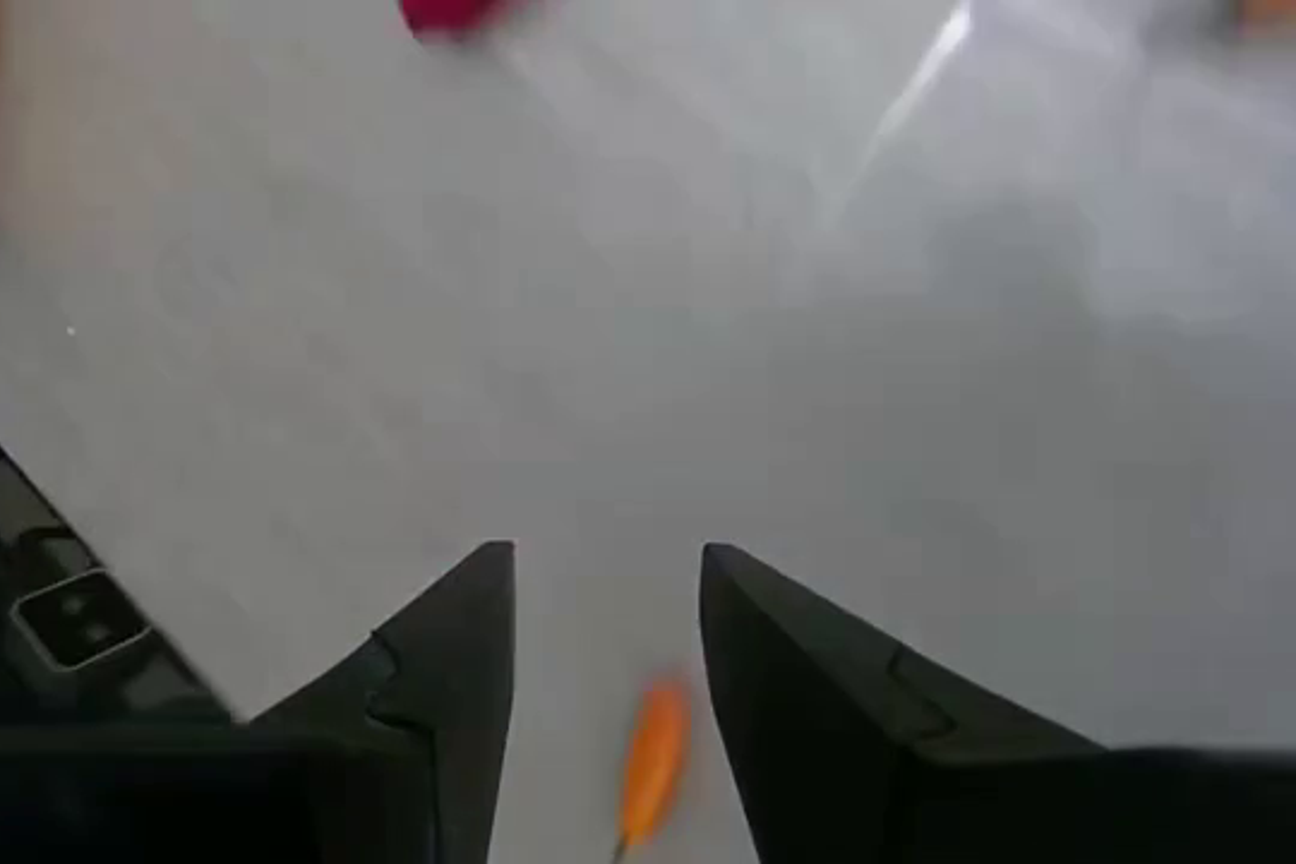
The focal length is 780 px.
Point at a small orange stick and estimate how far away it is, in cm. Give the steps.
Location: (651, 757)
Endpoints: (624, 761), (680, 775)
Span in pixels = sqrt((680 - 624)**2 + (775 - 761)**2) = 58 px
Actual span ~ 1.6 cm
Depth = focal length * actual span / span in pixels = 780 * 1.6 / 58 = 21.5 cm
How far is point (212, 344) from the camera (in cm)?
29.5
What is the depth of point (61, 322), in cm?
34.1
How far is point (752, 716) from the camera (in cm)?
8.6
